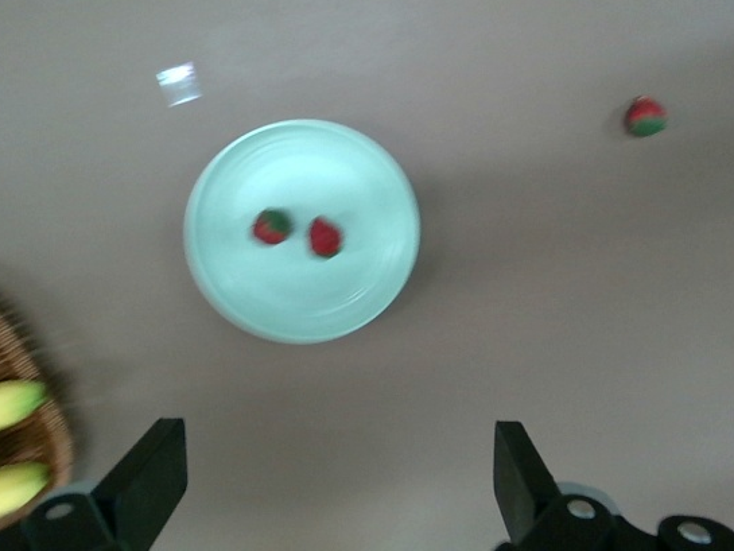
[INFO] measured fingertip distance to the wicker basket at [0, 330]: 40.9 centimeters
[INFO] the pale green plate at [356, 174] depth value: 46.4 centimeters
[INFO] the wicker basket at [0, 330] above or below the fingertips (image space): above
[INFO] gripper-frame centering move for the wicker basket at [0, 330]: 30.6 centimeters left; 4.4 centimeters down
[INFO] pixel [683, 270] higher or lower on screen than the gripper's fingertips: higher
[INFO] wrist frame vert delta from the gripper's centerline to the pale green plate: 8.8 centimeters up
